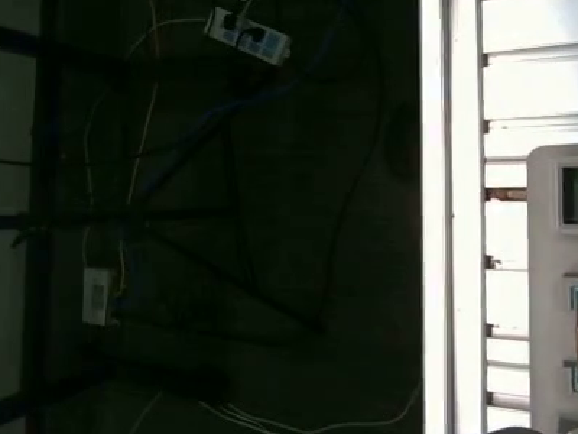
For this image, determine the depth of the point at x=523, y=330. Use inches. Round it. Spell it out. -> twelve inches
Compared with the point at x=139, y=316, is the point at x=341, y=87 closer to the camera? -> yes
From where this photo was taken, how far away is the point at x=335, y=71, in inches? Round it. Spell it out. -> forty-five inches
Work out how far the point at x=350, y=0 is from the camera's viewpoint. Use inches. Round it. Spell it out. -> forty-four inches
